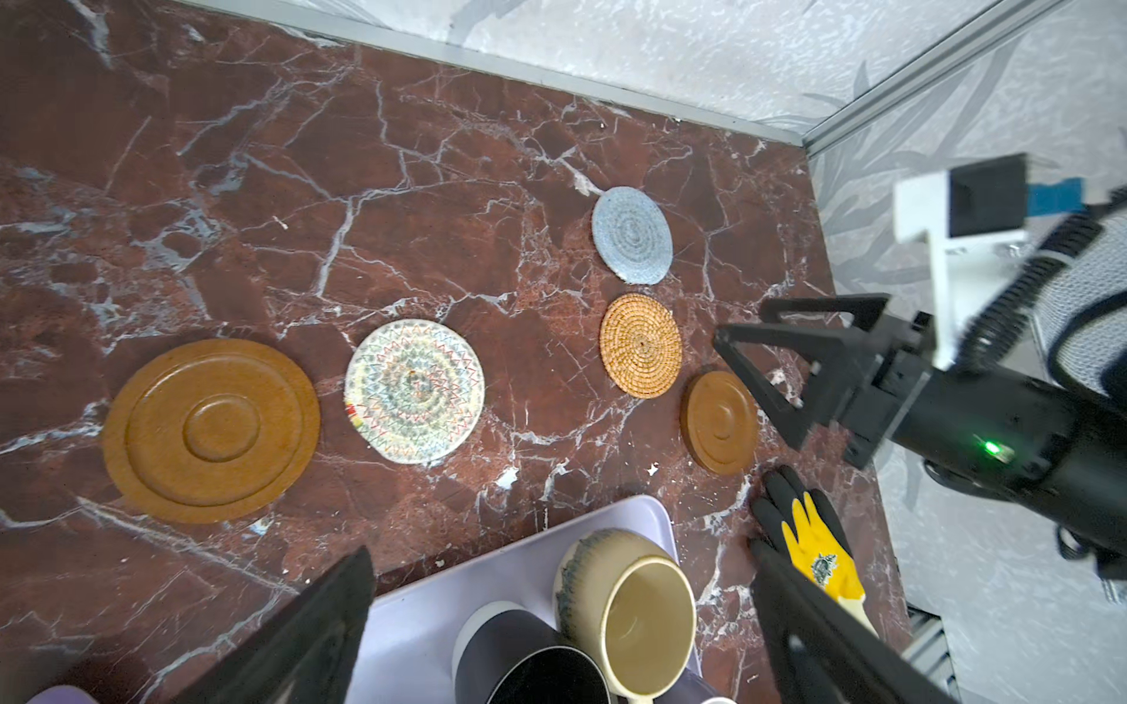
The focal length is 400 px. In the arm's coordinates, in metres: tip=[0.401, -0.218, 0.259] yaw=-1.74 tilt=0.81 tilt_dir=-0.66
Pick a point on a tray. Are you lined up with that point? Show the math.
Tray: at (417, 617)
Where the gripper would land if it went straight down: (416, 488)
Error right in the image ≈ 0.007 m
Error up in the image ≈ -0.085 m
Image right, in the arm's axes = (cos(yaw), sin(yaw)) = (cos(-1.74), sin(-1.74)) = (-0.168, -0.986)
Image up, in the arm's axes = (-sin(yaw), cos(yaw)) = (0.986, -0.168)
Move = error right * image right + error up * image up = 0.007 * (-0.168, -0.986) + (-0.085) * (0.986, -0.168) = (-0.085, 0.007) m
Target = tip + move = (0.401, -0.218) + (-0.085, 0.007) = (0.316, -0.211) m
Distance to move = sqrt((-0.085)^2 + 0.007^2) = 0.085 m
Lined up (within 0.02 m)? 0.085 >= 0.02, so no
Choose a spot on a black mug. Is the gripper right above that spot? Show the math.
Black mug: at (514, 658)
Where the gripper would land if it went straight down: (416, 488)
Error right in the image ≈ 0.049 m
Error up in the image ≈ -0.082 m
Image right, in the arm's axes = (cos(yaw), sin(yaw)) = (cos(-1.74), sin(-1.74)) = (-0.168, -0.986)
Image up, in the arm's axes = (-sin(yaw), cos(yaw)) = (0.986, -0.168)
Move = error right * image right + error up * image up = 0.049 * (-0.168, -0.986) + (-0.082) * (0.986, -0.168) = (-0.089, -0.035) m
Target = tip + move = (0.401, -0.218) + (-0.089, -0.035) = (0.312, -0.253) m
Distance to move = sqrt((-0.089)^2 + (-0.035)^2) = 0.096 m
Lined up (within 0.02 m)? 0.096 >= 0.02, so no
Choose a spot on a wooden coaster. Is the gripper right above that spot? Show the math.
Wooden coaster: at (640, 338)
Where the gripper would land if it went straight down: (416, 488)
Error right in the image ≈ 0.216 m
Error up in the image ≈ 0.136 m
Image right, in the arm's axes = (cos(yaw), sin(yaw)) = (cos(-1.74), sin(-1.74)) = (-0.168, -0.986)
Image up, in the arm's axes = (-sin(yaw), cos(yaw)) = (0.986, -0.168)
Move = error right * image right + error up * image up = 0.216 * (-0.168, -0.986) + 0.136 * (0.986, -0.168) = (0.098, -0.236) m
Target = tip + move = (0.401, -0.218) + (0.098, -0.236) = (0.499, -0.454) m
Distance to move = sqrt(0.098^2 + (-0.236)^2) = 0.256 m
Lined up (within 0.02 m)? 0.256 >= 0.02, so no
